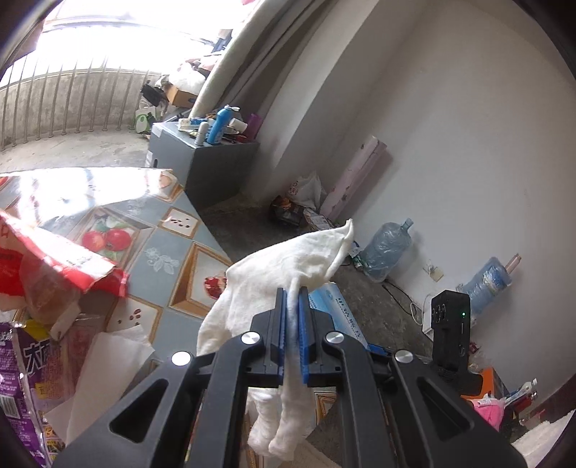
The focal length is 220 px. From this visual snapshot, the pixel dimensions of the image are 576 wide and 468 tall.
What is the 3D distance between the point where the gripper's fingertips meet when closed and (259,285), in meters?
0.020

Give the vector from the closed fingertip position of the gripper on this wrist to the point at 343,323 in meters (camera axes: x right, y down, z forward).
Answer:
(0.064, 0.058, 0.108)

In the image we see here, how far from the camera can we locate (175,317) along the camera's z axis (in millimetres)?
248

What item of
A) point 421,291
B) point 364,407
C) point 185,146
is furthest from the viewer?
point 421,291

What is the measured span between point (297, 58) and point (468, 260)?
182.0 centimetres

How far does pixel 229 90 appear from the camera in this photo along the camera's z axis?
1.083 meters

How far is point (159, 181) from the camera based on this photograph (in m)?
0.424

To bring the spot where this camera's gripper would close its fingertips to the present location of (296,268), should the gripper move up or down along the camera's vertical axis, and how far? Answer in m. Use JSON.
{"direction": "up", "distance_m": 0.020}

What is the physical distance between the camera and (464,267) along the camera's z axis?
126.0 cm

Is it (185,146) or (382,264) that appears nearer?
(185,146)

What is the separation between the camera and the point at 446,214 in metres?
1.277

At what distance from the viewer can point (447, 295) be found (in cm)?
17.0

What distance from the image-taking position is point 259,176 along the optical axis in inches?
55.26

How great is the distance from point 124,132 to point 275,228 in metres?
1.665

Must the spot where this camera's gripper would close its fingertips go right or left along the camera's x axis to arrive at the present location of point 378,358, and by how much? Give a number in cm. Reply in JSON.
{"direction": "right", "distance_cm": 3.3}

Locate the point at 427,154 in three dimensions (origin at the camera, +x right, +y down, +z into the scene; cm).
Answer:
(99.0, -63.0, 125.4)

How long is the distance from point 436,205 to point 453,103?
803mm

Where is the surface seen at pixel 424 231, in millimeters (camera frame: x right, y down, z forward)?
(995, -88, 1399)

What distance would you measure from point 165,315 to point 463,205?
68.21 inches

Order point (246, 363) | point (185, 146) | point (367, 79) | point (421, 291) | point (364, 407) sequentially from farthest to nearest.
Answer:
point (421, 291), point (367, 79), point (185, 146), point (246, 363), point (364, 407)

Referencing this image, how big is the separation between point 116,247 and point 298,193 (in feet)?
4.427

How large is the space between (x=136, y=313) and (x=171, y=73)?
1.573 m

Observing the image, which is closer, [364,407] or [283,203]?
[364,407]

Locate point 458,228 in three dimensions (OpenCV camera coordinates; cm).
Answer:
(122.3, -10.7, 124.7)

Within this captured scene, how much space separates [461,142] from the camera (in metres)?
1.077

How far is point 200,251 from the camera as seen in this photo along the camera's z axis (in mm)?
350

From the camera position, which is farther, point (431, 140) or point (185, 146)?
point (431, 140)
